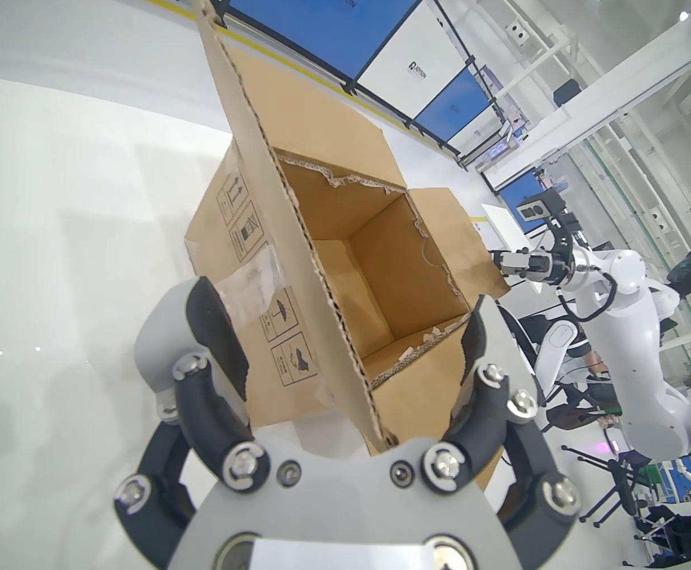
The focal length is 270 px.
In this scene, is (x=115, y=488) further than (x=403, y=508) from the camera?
Yes

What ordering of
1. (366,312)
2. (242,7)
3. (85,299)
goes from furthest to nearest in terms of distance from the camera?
(242,7), (366,312), (85,299)

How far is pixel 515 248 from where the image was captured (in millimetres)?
1478

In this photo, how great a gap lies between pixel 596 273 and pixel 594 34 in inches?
302.16

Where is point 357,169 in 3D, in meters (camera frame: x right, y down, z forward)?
(0.015, -0.149, 0.344)

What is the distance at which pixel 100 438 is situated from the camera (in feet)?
0.670

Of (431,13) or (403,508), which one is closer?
(403,508)

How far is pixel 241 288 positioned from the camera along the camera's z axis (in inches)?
8.49

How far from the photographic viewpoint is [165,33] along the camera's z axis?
1.384 metres

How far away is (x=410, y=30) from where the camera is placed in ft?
7.979

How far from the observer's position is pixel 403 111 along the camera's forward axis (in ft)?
11.556

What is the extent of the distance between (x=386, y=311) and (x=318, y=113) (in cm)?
33.4

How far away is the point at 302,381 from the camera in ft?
0.624

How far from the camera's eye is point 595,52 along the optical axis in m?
4.514

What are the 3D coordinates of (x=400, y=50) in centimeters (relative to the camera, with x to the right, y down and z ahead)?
(55.4, -238.6, 261.7)

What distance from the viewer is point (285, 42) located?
6.968 feet

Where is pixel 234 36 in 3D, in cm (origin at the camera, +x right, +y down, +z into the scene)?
(-80.6, -180.0, 183.7)

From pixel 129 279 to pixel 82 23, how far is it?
1.707 meters

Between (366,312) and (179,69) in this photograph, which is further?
(179,69)

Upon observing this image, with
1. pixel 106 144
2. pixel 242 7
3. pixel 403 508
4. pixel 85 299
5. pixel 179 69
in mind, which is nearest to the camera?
pixel 403 508

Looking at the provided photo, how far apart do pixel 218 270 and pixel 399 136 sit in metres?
3.741

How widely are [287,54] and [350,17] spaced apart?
0.597m

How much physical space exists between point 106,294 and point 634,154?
26.594ft
